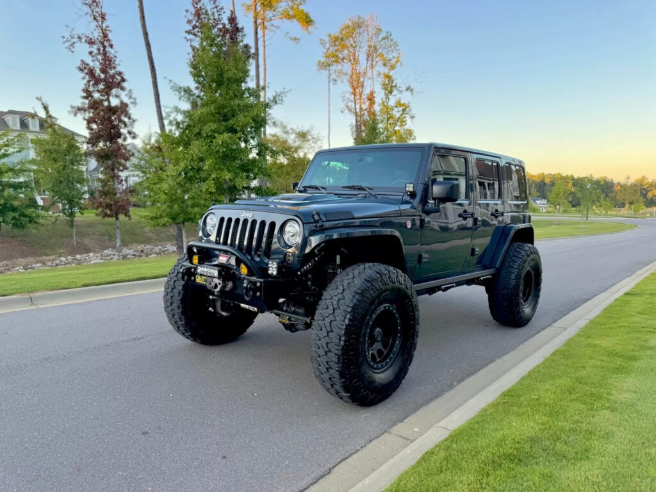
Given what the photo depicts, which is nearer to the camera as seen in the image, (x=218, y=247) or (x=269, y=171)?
(x=218, y=247)

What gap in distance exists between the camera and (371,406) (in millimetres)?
3586

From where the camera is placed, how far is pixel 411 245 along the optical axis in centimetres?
429

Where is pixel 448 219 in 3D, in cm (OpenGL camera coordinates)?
(126, 28, -473)

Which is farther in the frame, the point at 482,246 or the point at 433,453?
the point at 482,246

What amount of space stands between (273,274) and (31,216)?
22.8 meters

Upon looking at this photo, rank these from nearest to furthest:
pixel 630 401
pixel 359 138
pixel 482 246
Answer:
pixel 630 401
pixel 482 246
pixel 359 138

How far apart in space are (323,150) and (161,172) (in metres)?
10.7

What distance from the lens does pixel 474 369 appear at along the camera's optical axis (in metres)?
4.50

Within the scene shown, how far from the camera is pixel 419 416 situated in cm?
343

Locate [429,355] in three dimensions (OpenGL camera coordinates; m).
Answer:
(1.10, -1.18, -4.90)

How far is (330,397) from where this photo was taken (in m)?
3.78

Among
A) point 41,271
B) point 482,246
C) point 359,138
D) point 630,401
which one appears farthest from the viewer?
point 359,138

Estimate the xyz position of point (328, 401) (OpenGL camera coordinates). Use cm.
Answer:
(0, -127, -369)

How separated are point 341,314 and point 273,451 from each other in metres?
1.02

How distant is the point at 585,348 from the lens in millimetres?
4719

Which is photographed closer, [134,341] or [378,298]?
[378,298]

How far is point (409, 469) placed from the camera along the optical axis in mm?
2531

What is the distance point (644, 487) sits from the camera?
231cm

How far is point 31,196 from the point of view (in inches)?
896

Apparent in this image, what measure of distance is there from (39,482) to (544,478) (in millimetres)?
2777

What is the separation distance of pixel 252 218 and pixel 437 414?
2109 mm

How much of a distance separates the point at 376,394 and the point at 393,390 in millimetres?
221
